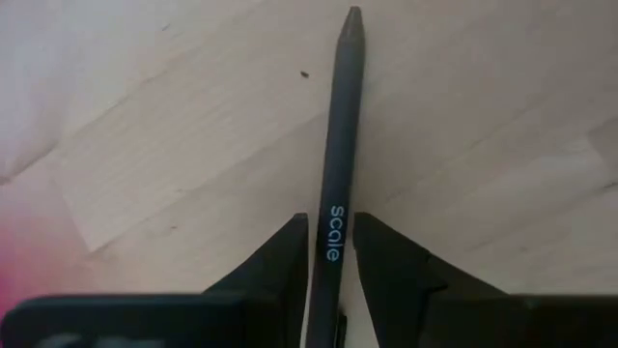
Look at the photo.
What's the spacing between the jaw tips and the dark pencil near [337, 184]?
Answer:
approximately 0.018 metres
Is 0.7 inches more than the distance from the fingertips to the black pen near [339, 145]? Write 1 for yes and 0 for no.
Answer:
0
